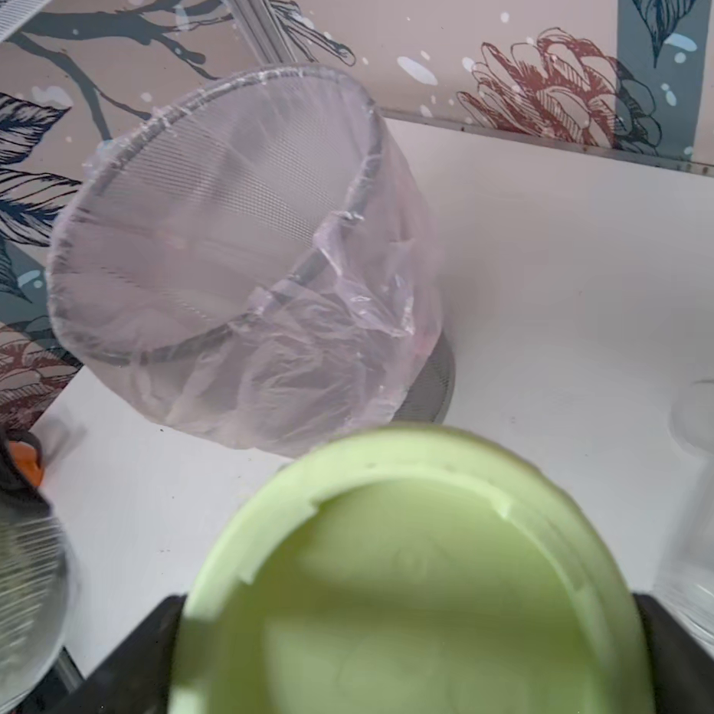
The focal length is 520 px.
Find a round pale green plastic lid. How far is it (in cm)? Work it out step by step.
Location: (409, 633)
Edges: (184, 609), (636, 609)
Size in pixels = 636 - 184 = 452 px
Physical size ≈ 7.5 cm
Depth = focal length · physical size / size in pixels = 520 · 7.5 / 452 = 8.6 cm
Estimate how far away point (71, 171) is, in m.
0.693
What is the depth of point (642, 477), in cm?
41.3
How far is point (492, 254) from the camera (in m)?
0.575
